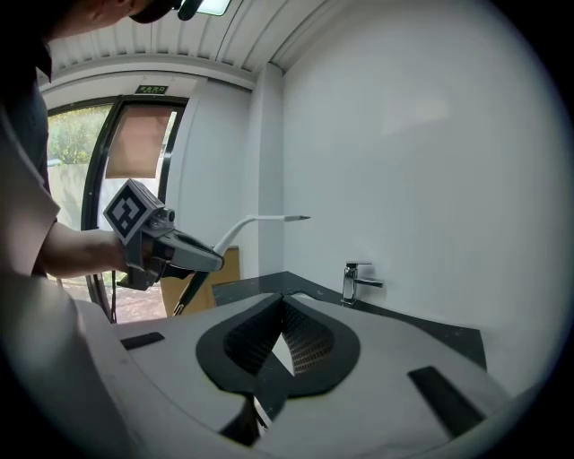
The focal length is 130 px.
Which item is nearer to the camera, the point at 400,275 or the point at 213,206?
the point at 400,275

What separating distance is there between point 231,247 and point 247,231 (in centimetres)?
24.4

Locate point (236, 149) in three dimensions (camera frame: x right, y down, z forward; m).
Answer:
(-0.479, -0.741, 1.117)

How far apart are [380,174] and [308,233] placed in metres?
0.483

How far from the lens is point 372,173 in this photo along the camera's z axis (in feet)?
1.570

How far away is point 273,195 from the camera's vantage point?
3.047 ft

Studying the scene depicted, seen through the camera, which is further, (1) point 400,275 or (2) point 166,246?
(1) point 400,275

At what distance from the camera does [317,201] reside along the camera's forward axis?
28.50 inches

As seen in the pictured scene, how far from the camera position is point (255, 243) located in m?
0.906

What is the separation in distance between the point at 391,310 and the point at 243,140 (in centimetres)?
162.1

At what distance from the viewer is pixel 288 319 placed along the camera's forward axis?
0.091 m

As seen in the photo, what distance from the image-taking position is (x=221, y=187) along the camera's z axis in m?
1.073

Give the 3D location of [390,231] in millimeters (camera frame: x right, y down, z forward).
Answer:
(386, 12, 438)

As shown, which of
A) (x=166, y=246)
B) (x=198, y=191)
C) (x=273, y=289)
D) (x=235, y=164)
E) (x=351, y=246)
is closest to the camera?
(x=166, y=246)

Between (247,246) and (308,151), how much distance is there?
2.587 feet

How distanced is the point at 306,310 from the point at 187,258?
0.546 ft

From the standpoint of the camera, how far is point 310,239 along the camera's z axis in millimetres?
773

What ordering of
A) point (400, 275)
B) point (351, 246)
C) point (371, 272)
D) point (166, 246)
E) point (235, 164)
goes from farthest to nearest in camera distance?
1. point (235, 164)
2. point (351, 246)
3. point (371, 272)
4. point (400, 275)
5. point (166, 246)

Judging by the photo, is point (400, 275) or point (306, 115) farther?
point (306, 115)

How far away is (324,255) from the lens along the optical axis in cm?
69.5

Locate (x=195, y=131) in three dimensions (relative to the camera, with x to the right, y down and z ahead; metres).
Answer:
(-0.821, -0.872, 0.921)

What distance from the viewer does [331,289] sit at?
25.75 inches

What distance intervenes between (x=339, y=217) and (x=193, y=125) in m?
1.441
